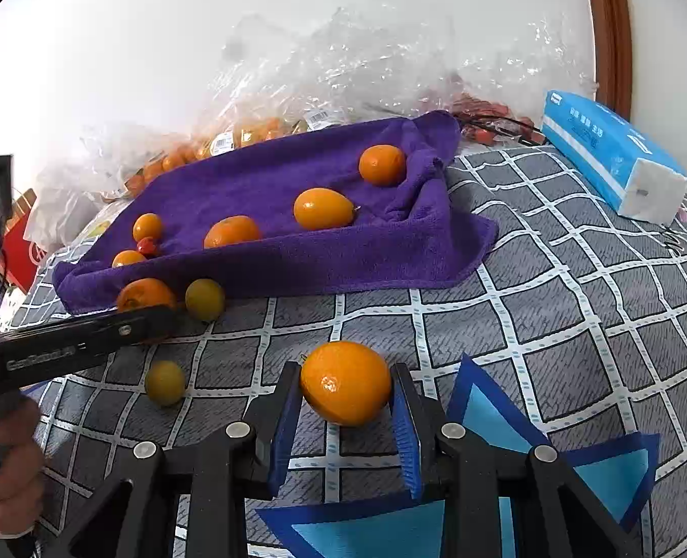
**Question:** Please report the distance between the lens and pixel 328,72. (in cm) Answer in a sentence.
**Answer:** In this image, the depth of pixel 328,72 is roughly 33.6 cm.

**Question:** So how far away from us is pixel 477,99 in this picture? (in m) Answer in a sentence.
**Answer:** Seen from the camera, pixel 477,99 lies at a depth of 0.334 m.

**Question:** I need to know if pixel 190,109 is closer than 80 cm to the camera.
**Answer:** Yes

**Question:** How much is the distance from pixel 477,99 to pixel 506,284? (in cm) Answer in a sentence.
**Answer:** The real-world distance between pixel 477,99 and pixel 506,284 is approximately 31.0 cm.

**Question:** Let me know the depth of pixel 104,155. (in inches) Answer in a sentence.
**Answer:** In camera coordinates, pixel 104,155 has a depth of 13.2 in.

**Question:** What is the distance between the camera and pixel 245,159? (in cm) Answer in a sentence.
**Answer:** Seen from the camera, pixel 245,159 lies at a depth of 33.6 cm.

